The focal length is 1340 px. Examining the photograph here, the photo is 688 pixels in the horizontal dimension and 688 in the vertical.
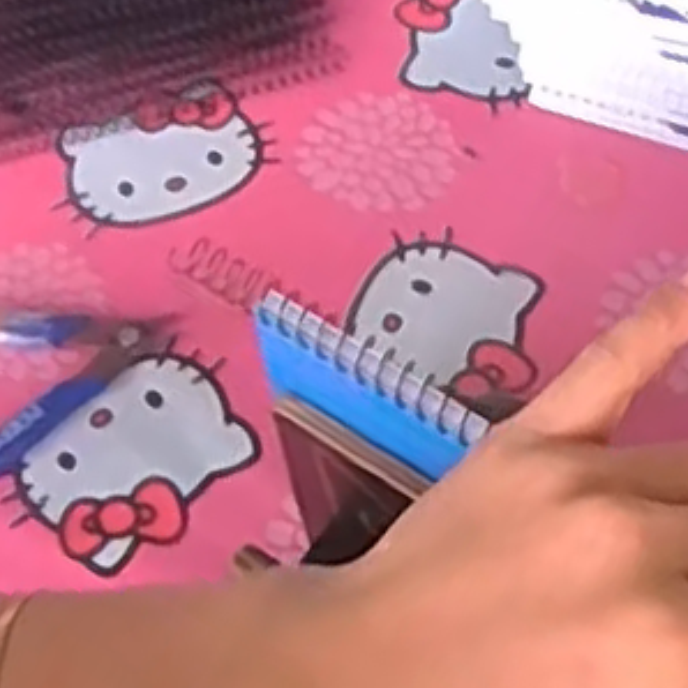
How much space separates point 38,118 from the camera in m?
0.591

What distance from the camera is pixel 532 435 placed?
306 millimetres

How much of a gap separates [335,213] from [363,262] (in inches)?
1.11

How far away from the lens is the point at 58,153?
585 mm

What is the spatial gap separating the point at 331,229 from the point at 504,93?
0.103 metres

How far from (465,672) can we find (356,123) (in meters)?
0.345

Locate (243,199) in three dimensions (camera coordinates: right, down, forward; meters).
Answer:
(-0.043, -0.062, 0.568)

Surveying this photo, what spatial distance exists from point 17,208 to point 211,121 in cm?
9.2

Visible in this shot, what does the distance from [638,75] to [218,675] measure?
12.97 inches

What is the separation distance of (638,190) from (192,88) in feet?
0.662

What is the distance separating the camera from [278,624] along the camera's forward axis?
0.305 m

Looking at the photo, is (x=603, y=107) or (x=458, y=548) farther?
(x=603, y=107)

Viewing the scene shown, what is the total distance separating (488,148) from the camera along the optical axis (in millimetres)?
570

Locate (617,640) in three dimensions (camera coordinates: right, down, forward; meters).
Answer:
(0.053, 0.056, 0.266)

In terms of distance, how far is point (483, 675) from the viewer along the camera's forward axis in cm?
27.5

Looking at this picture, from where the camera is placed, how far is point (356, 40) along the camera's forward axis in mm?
600

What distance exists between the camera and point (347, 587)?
12.15 inches

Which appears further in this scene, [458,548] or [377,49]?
[377,49]

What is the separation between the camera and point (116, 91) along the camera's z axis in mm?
596

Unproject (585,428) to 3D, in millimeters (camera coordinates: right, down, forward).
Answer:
(54, 18, 305)
